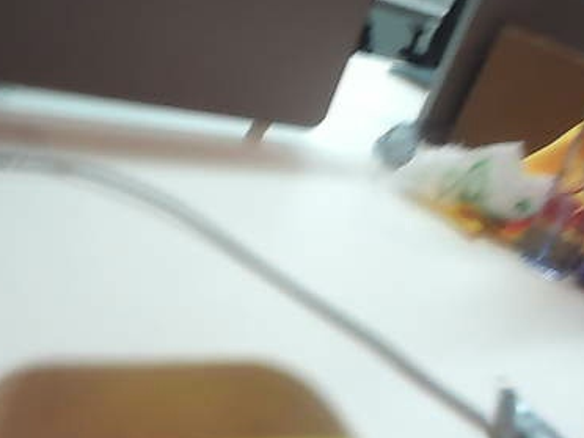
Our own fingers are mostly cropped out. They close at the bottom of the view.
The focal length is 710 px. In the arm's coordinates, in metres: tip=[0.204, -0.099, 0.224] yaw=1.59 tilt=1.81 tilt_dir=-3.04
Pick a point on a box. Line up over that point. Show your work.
Box: pixel (46, 410)
Spot straight below the gripper: below the image
Offset right in the image ≈ -0.055 m
Offset up in the image ≈ 0.204 m
Image right, in the arm's axes = (cos(yaw), sin(yaw)) = (cos(1.59), sin(1.59)) = (-0.019, 1.000)
Image up, in the arm's axes = (-sin(yaw), cos(yaw)) = (-1.000, -0.019)
Move = offset right * image right + offset up * image up = -0.055 * (-0.019, 1.000) + 0.204 * (-1.000, -0.019) = (-0.203, -0.059) m
New position = tip + move = (0.204, -0.099) + (-0.203, -0.059) = (0.001, -0.158) m
Distance to move = sqrt((-0.203)^2 + (-0.059)^2) = 0.211 m
Lined up to begin with (within 0.02 m)? 0.211 >= 0.02, so no
